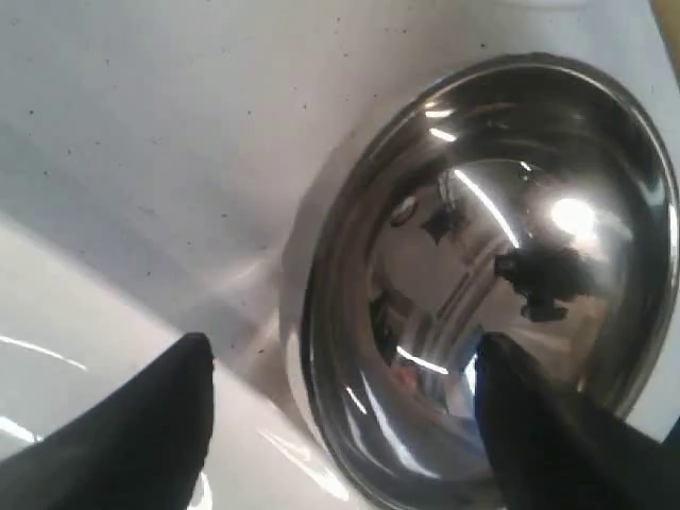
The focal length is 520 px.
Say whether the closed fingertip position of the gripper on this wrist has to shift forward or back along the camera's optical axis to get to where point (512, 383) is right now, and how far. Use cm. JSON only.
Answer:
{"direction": "back", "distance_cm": 2.2}

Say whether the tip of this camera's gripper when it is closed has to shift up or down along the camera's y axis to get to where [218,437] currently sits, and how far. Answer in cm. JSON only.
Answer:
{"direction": "down", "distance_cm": 3.1}

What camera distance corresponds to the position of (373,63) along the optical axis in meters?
0.167

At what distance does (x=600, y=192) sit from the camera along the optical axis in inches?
5.64

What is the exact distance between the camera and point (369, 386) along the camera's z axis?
13.4 cm

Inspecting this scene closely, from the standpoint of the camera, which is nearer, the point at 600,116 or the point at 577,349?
the point at 600,116

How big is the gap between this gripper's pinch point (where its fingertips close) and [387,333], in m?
0.026

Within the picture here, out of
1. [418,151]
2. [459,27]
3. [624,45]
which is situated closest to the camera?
[418,151]

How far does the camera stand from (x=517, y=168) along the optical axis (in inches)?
5.50

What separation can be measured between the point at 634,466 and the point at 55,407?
0.446 feet

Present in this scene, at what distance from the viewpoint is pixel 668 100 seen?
22.7 centimetres

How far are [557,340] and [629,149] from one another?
0.058 metres

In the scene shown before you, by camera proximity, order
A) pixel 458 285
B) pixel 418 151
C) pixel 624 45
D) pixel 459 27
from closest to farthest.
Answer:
pixel 418 151 → pixel 458 285 → pixel 459 27 → pixel 624 45

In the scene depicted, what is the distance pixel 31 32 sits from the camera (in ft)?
0.418

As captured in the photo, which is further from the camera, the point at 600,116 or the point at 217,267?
the point at 217,267

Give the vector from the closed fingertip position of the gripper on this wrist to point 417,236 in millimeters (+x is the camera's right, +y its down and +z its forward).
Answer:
(20, -31, 21)

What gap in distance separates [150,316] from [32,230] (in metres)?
0.038

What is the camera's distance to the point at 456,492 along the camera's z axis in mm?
139

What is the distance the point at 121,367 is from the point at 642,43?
227 mm

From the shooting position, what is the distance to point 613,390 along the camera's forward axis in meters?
0.156

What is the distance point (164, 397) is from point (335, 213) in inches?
1.92

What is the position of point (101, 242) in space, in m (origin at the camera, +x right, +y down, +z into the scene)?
(-0.064, 0.003, 0.143)

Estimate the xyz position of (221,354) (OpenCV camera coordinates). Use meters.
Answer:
(-0.036, 0.038, 0.162)

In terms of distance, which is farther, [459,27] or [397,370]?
[459,27]

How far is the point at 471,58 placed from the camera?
181 millimetres

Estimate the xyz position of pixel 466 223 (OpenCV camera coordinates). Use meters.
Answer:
(0.036, -0.002, 0.145)

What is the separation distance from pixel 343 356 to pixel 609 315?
8.3 centimetres
